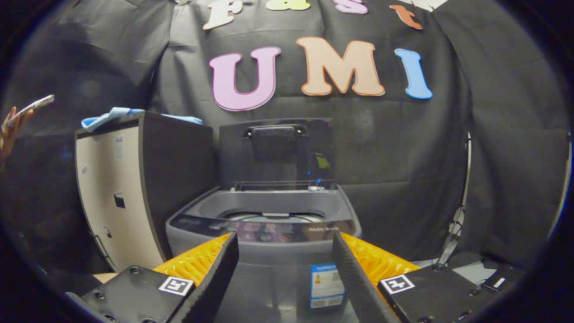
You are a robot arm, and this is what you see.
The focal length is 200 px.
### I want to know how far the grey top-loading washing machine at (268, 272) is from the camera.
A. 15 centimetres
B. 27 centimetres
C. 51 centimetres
B.

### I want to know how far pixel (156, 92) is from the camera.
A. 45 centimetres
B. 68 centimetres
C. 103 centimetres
B.

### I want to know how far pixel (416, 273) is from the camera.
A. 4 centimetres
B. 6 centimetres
B.

